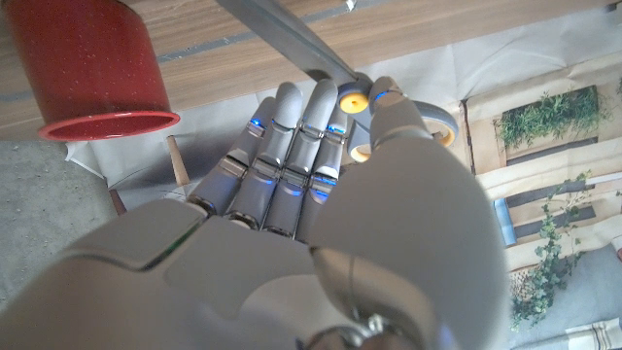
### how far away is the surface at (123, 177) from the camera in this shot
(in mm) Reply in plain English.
Around 588 millimetres.

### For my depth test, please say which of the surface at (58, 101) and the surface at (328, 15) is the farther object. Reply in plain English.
Probably the surface at (328, 15).

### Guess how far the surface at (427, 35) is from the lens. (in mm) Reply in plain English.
Somewhere near 406 millimetres.

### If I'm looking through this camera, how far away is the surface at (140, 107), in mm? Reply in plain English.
Looks like 177 millimetres.

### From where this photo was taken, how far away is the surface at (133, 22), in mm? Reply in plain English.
About 184 millimetres from the camera.

